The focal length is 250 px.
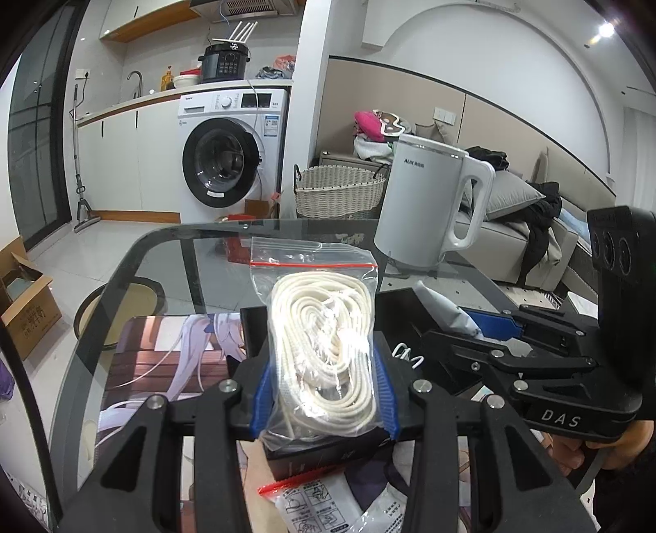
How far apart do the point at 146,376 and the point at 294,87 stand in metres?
1.292

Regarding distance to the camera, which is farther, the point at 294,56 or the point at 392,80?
the point at 392,80

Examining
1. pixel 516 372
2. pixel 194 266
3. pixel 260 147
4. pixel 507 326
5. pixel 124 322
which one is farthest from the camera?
pixel 260 147

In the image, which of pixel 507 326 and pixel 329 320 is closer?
pixel 329 320

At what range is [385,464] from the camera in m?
0.155

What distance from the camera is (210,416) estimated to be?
6.1 cm

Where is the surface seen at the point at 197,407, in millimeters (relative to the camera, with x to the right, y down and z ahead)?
(-41, 42, 64)

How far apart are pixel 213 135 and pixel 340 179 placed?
2.347 feet

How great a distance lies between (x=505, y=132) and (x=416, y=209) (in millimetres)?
1921

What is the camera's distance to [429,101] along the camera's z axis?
138.1 centimetres

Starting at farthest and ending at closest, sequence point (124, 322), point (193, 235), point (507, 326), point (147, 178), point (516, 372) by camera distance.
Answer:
point (147, 178)
point (193, 235)
point (124, 322)
point (507, 326)
point (516, 372)

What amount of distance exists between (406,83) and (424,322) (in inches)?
71.29

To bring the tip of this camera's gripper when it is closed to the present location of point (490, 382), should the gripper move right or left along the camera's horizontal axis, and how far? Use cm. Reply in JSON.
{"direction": "right", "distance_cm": 8.2}

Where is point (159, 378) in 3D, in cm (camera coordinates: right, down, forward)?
(-16.1, 10.2, 18.7)

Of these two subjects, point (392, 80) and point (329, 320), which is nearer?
point (329, 320)

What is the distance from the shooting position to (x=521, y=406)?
0.234ft

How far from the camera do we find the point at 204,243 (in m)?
0.434

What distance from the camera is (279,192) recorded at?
1.311 meters

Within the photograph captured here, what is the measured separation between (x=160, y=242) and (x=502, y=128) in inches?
88.99

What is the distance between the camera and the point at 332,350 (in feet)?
0.350

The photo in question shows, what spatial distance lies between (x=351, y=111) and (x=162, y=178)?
4.346 ft

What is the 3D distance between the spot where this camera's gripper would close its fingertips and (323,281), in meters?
0.031

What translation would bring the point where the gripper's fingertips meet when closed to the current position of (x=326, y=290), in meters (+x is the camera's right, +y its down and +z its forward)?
(0.000, -0.026, -0.001)

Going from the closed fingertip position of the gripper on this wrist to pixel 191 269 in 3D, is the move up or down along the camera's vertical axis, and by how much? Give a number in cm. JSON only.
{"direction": "up", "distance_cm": 4.0}

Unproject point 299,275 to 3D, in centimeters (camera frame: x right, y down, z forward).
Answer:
(-1.4, 0.1, 13.2)

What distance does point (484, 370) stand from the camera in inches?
4.16

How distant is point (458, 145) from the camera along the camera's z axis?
1519 millimetres
